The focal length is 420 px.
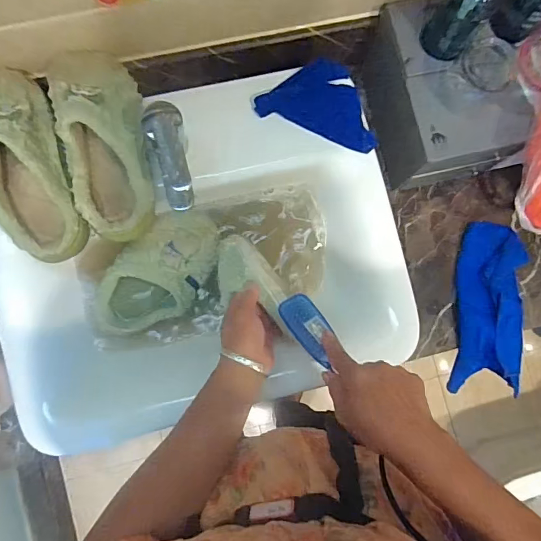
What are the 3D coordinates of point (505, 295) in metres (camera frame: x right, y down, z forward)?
(0.368, 0.039, 0.661)

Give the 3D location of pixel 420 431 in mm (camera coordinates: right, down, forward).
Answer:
(128, 137, 353)

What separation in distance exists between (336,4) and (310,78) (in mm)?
97

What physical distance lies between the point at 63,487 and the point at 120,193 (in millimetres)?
957

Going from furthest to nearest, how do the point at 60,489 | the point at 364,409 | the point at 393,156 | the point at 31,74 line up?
the point at 60,489 → the point at 393,156 → the point at 31,74 → the point at 364,409

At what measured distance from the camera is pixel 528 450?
1125 mm

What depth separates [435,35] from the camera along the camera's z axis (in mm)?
566

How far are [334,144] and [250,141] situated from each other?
0.118 meters

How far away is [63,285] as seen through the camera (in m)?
0.586

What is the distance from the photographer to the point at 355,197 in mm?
610

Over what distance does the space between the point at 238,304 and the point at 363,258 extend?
215mm

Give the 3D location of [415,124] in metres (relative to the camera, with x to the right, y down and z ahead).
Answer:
(0.193, -0.194, 0.575)

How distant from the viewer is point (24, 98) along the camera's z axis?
20.69 inches

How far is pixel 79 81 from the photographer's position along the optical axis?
1.710 ft

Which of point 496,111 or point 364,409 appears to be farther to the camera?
point 496,111

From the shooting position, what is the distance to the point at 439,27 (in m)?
0.561

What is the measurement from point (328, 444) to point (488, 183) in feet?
1.640

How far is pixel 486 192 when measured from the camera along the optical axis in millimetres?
680

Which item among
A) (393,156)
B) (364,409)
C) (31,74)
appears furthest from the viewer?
(393,156)

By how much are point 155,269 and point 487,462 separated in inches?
43.85

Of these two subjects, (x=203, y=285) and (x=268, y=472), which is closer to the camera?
(x=268, y=472)

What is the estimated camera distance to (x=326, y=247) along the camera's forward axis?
63.2 centimetres

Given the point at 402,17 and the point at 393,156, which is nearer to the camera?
the point at 402,17
